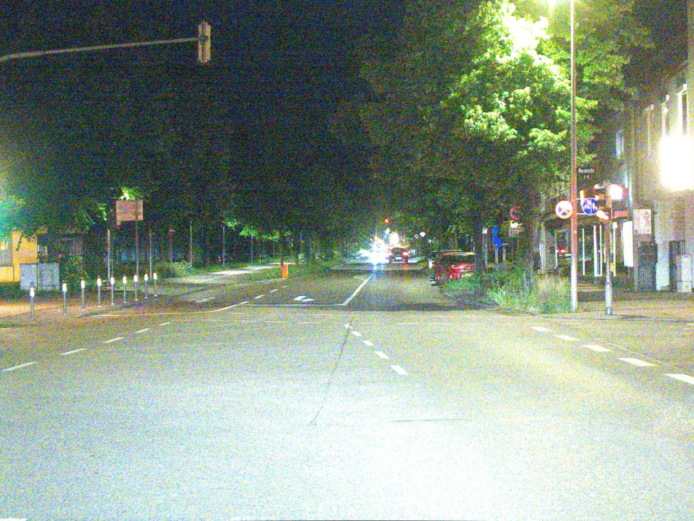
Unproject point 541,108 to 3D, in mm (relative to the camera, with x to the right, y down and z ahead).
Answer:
(5149, -3990, 39358)

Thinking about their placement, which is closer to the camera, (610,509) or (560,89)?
(610,509)

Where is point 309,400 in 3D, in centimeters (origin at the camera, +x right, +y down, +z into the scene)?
(-38, 140, 1506)

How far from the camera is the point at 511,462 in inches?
427

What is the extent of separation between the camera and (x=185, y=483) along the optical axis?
9720 millimetres

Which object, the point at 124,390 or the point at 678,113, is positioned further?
the point at 678,113

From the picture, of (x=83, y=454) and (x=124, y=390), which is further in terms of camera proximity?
(x=124, y=390)

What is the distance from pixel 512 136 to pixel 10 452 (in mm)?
28454

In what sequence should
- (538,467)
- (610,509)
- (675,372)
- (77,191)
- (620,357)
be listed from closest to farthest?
(610,509) < (538,467) < (675,372) < (620,357) < (77,191)

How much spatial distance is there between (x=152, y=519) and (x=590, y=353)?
1526cm

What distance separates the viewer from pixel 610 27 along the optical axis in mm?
42230

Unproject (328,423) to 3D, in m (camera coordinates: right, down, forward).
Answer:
(-0.16, 1.42, 13.01)

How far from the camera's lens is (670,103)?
156 feet

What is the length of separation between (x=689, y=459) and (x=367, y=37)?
49.3m

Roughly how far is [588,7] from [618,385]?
2336 cm

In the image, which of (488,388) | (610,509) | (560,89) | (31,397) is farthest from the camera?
(560,89)

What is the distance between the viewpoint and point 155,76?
6503cm

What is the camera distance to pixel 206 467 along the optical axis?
10.3 m

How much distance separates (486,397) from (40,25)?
44.6 meters

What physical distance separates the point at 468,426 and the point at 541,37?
26535mm

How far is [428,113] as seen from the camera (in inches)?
1728

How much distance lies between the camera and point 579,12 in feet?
131

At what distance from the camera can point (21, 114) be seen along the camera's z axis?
60730 mm
